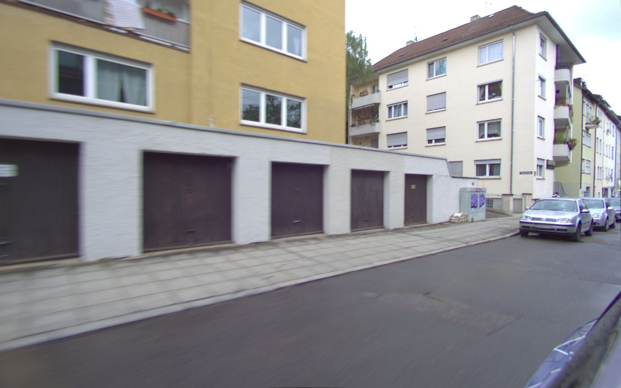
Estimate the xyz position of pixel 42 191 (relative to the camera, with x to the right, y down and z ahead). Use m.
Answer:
(-4.62, 0.02, 5.64)

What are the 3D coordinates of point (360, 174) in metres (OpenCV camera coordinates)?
(1.86, -0.51, 11.06)

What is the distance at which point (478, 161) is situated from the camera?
84.7 ft

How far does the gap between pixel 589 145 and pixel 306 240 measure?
39803mm

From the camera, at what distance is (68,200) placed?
586cm

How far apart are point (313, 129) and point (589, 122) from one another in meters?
36.3

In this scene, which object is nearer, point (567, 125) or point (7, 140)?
point (7, 140)

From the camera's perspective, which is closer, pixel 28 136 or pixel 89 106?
pixel 28 136

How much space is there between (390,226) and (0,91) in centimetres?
1160

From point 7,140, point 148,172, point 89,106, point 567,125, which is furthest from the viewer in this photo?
point 567,125

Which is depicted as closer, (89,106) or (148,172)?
(148,172)

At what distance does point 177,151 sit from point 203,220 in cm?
164

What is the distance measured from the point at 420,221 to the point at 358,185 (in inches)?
163

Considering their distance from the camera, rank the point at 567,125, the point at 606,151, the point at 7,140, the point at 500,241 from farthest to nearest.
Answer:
1. the point at 606,151
2. the point at 567,125
3. the point at 500,241
4. the point at 7,140

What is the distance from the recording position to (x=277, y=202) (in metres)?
8.84

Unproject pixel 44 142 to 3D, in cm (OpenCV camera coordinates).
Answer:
(-455, -80, 558)

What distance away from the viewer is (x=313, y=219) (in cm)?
967

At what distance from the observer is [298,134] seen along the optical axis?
41.7 ft

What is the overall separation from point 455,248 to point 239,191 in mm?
6016

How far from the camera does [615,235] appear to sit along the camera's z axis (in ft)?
40.1

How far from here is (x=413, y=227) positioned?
1242 cm

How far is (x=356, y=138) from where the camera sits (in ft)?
120

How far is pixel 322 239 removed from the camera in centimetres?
919
